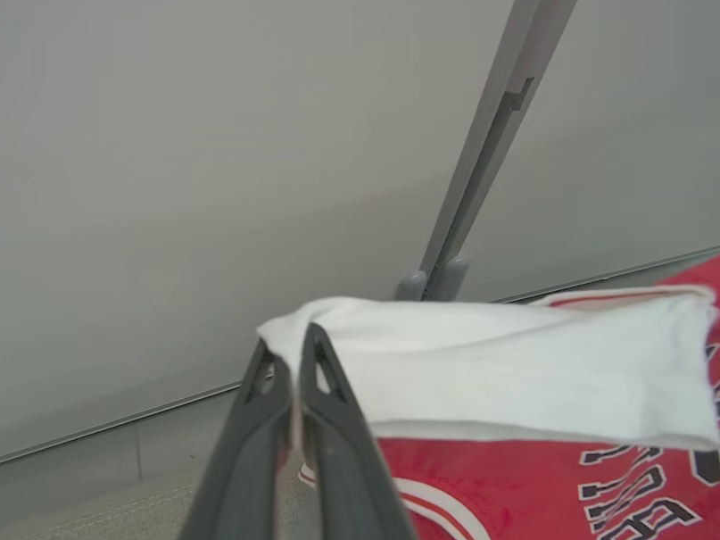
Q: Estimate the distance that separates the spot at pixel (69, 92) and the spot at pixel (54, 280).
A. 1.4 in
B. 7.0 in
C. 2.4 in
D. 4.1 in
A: B.
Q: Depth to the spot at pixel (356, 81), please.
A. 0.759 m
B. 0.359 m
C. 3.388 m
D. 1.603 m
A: B.
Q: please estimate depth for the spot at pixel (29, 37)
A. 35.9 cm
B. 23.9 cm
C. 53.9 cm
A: B.
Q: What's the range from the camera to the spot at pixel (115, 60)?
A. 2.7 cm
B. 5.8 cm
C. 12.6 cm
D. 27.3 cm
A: D.
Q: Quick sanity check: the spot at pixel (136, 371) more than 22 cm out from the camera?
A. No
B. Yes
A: B.
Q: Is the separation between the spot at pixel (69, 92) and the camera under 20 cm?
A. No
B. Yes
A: A.
